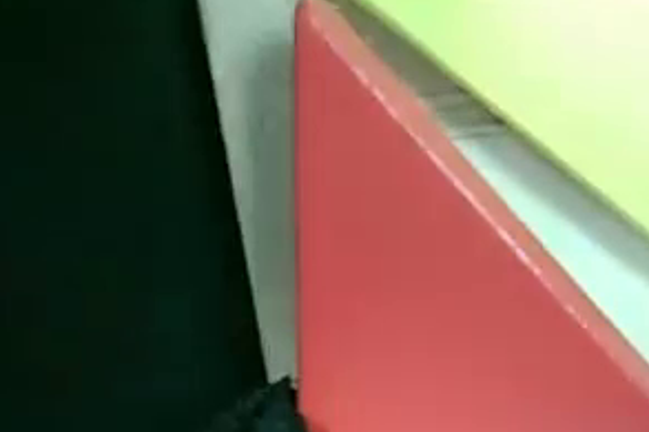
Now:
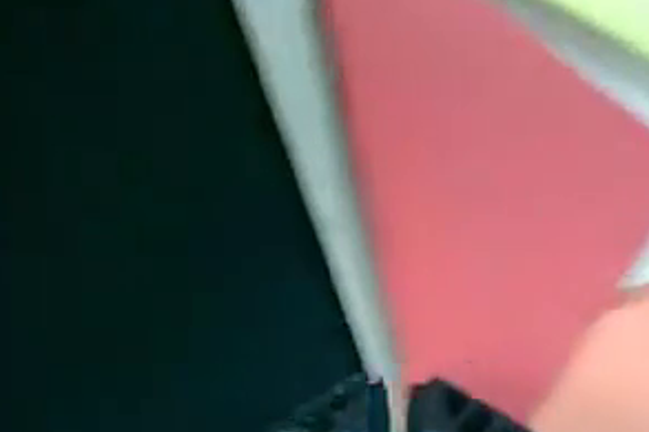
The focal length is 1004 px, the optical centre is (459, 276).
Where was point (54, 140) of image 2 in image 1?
out of view
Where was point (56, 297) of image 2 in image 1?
out of view
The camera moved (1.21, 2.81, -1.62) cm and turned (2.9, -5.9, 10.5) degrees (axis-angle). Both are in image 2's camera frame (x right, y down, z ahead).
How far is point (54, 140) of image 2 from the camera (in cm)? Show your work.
Match in image 1: out of view, so can't triangulate
Depth by eye: about 14.5 cm
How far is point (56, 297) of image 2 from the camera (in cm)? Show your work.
Match in image 1: out of view, so can't triangulate
Depth by eye: about 15.3 cm
